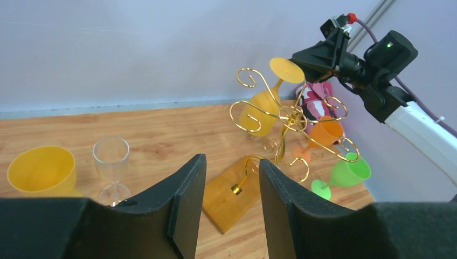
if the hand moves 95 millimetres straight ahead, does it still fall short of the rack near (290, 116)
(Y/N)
Y

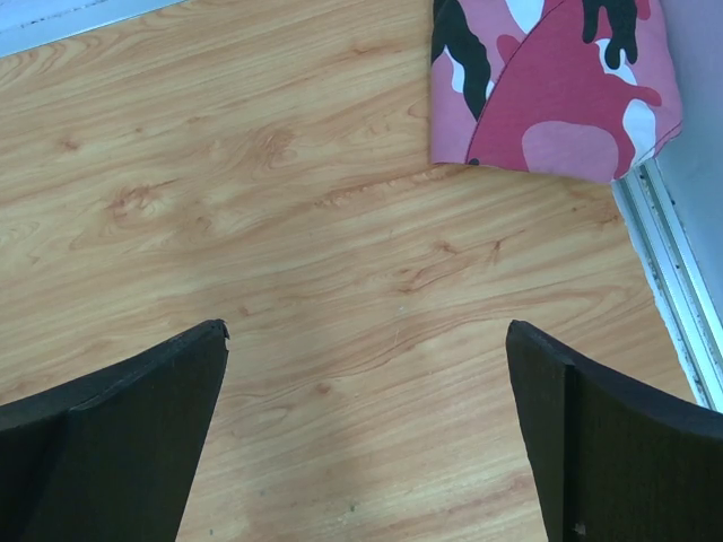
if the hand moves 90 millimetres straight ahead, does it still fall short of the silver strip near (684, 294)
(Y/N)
Y

